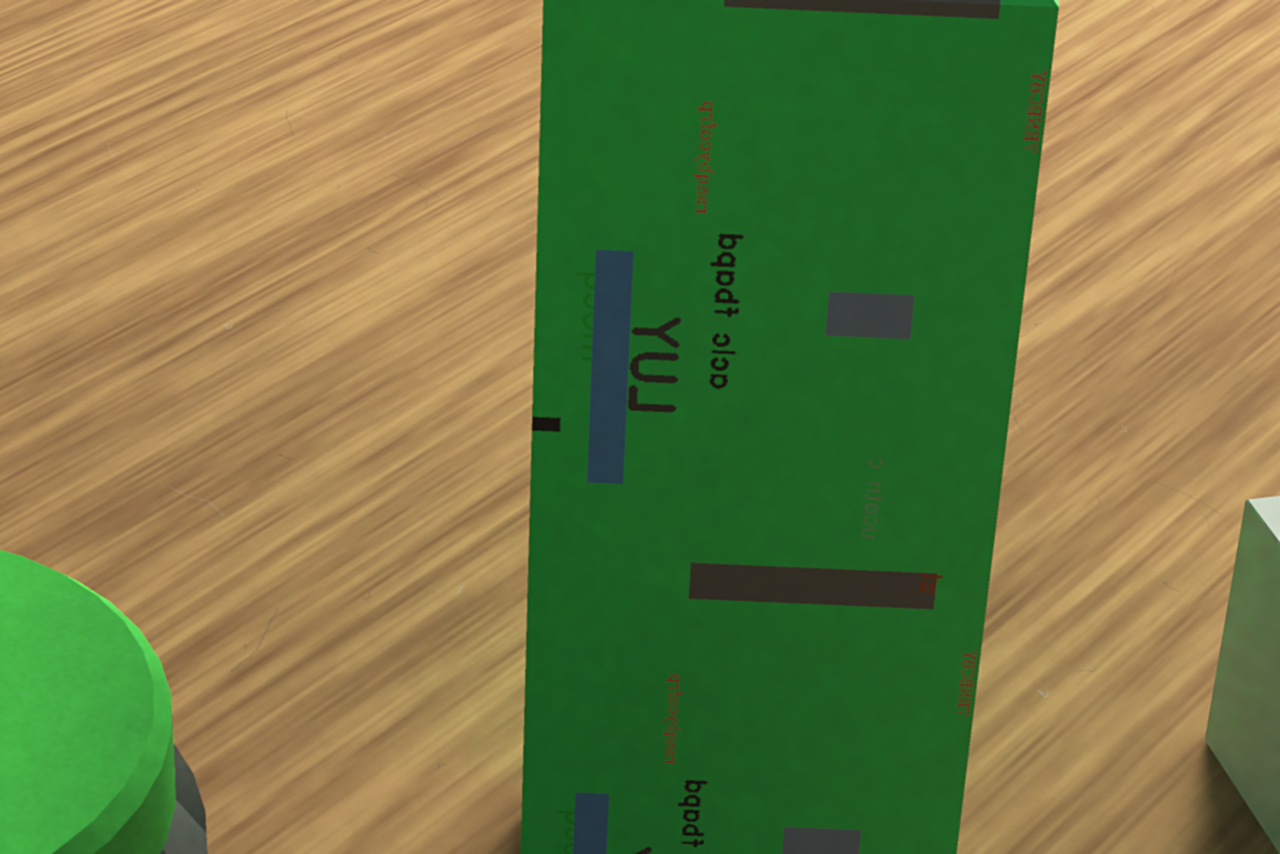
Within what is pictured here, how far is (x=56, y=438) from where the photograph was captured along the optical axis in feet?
2.213

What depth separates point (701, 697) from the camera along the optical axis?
1.554 feet

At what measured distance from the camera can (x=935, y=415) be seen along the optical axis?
1.466 feet

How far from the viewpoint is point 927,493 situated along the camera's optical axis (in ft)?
1.489

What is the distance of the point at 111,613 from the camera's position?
1.245ft

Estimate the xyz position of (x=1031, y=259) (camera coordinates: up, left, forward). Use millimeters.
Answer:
(40, -95, 760)

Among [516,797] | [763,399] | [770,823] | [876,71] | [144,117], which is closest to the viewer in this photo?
[876,71]

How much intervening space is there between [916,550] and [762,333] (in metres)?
0.043

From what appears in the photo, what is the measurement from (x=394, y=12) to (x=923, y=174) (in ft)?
1.505

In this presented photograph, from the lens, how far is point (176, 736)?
589 millimetres

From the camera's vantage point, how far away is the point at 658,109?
0.422 meters

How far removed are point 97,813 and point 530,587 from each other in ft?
0.412

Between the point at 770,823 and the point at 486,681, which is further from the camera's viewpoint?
the point at 486,681

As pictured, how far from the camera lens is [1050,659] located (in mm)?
621

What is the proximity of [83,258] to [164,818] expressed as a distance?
397 millimetres

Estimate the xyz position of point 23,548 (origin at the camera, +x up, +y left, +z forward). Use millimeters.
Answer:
(-25, 125, 639)

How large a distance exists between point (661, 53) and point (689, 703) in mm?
108

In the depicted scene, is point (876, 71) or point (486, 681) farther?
point (486, 681)

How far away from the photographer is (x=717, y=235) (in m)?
0.432

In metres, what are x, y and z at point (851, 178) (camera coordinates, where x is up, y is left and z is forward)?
(0.034, -0.029, 0.427)

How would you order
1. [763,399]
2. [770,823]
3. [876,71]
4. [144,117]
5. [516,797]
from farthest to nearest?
[144,117] → [516,797] → [770,823] → [763,399] → [876,71]

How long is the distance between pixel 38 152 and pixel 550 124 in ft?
1.278

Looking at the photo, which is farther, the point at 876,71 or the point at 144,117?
the point at 144,117
